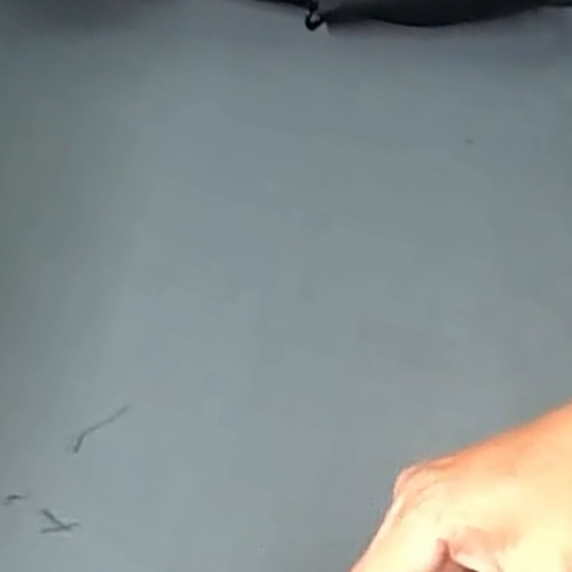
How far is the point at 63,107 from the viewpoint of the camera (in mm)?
580

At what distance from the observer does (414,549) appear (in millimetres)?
234

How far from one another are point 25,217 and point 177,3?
0.205 metres

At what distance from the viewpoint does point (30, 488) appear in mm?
439

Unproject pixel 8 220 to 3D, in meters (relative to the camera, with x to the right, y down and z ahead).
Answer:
(-0.159, -0.040, 0.532)

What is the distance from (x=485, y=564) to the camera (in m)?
0.233

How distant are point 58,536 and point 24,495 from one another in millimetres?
26

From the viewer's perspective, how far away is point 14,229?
1.729 ft

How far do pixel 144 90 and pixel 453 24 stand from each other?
0.736 ft

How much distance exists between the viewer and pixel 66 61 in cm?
60.5

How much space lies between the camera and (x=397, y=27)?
2.003 feet

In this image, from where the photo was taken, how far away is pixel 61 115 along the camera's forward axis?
576 mm

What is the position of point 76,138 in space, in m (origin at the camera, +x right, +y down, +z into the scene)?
(-0.131, -0.094, 0.564)

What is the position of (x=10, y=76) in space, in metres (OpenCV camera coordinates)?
(-0.182, -0.141, 0.599)

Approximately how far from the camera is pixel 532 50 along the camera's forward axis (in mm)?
598

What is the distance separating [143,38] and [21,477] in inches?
12.28
